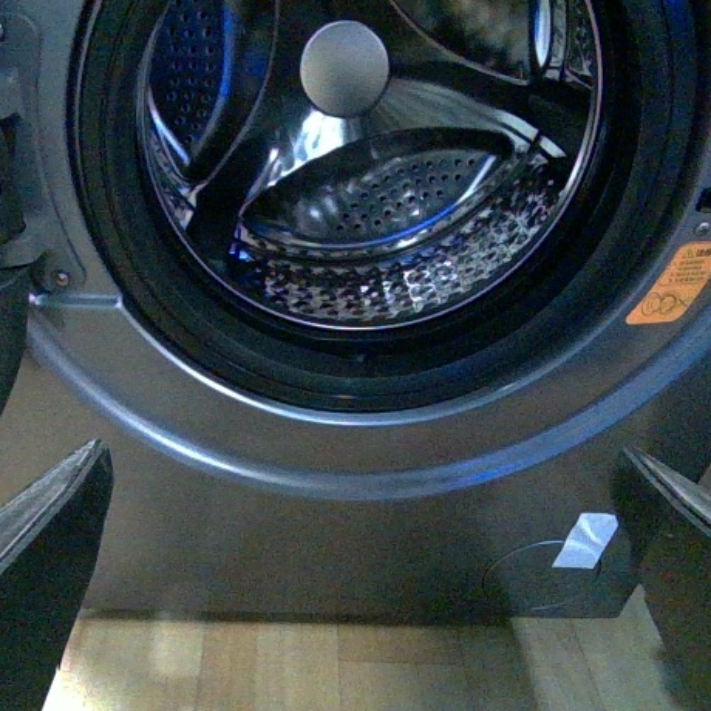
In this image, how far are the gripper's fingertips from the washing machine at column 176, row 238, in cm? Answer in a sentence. The distance from the fingertips to the washing machine at column 176, row 238 is 38.8 cm.
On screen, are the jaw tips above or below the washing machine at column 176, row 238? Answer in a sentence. The jaw tips appear below the washing machine at column 176, row 238 in the photo.
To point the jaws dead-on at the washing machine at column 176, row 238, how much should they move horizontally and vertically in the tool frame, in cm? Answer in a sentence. The in-plane displacement from the gripper axis to the washing machine at column 176, row 238 amounts to 10.0 cm left and 9.3 cm down.
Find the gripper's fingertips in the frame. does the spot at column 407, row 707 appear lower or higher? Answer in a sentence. In the frame, the spot at column 407, row 707 appears lower than the gripper's fingertips.
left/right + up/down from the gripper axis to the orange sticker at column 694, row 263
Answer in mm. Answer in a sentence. The in-plane displacement from the gripper axis to the orange sticker at column 694, row 263 amounts to 248 mm right and 83 mm down.
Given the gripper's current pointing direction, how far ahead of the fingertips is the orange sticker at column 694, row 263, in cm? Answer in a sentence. Measured along the approach axis, the fingertips are short of the orange sticker at column 694, row 263 by 29.2 cm.
